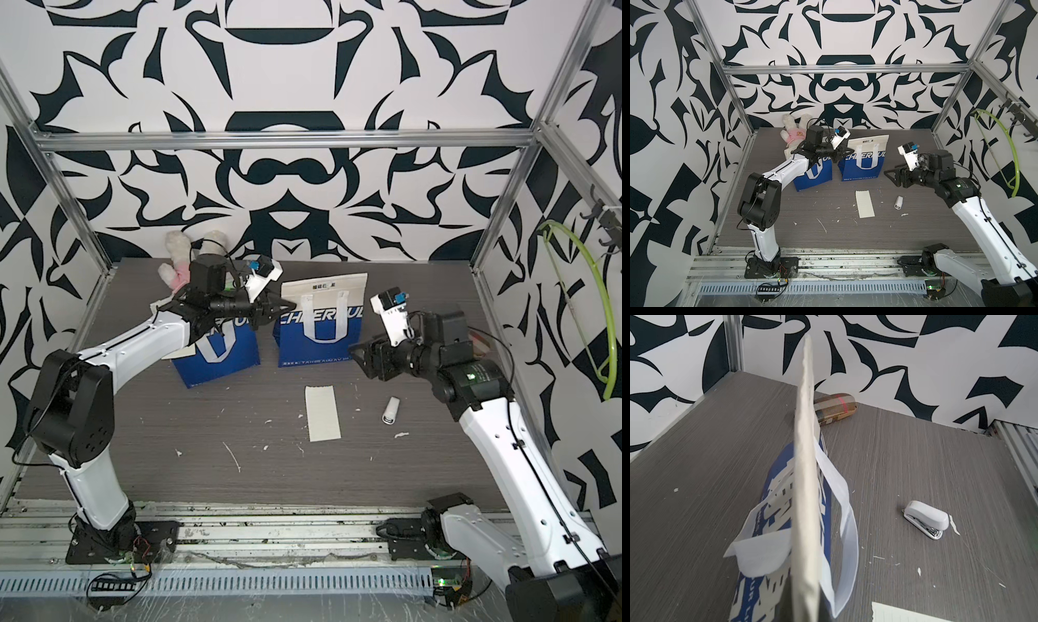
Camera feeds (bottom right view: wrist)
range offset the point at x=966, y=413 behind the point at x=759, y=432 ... 19.6 cm
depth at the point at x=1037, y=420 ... 67.3 cm
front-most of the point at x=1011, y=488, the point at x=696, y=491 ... the point at x=696, y=491
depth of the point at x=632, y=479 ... 34.7 cm
